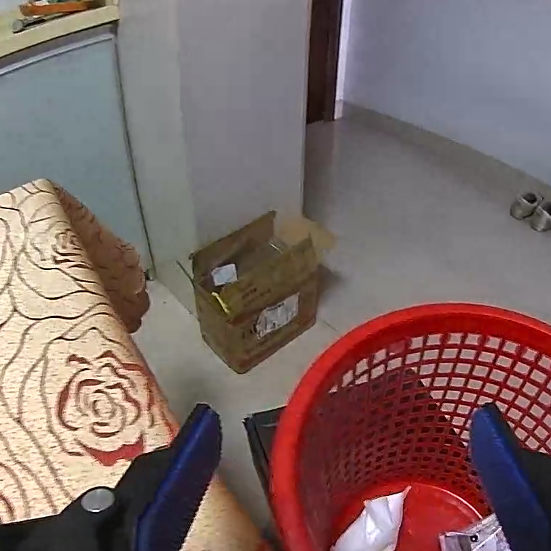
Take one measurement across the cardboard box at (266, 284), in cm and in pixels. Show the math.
Real span ≈ 29.6 cm
Edge pixels: (231, 234), (300, 334)
Apparent span = √((300 - 231)² + (334 - 234)²) = 121 px
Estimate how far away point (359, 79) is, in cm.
210.3
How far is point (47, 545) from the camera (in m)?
0.06
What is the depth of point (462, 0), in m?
1.52
